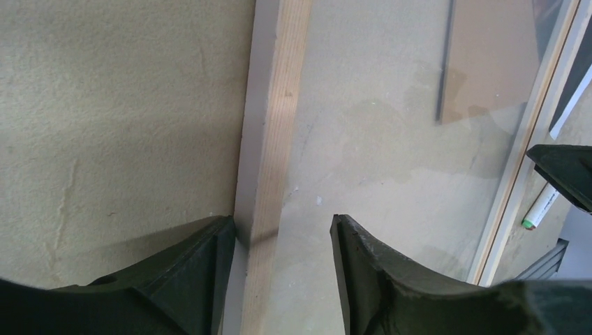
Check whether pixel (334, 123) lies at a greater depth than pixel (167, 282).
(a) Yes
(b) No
a
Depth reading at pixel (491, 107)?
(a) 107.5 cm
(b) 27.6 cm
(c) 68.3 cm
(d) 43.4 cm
b
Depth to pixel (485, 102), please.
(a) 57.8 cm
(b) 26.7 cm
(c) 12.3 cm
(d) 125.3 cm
b
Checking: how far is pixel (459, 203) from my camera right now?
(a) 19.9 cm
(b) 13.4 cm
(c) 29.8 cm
c
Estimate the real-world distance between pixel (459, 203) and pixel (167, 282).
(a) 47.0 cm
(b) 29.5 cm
b
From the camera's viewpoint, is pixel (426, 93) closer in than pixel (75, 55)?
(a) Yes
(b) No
b
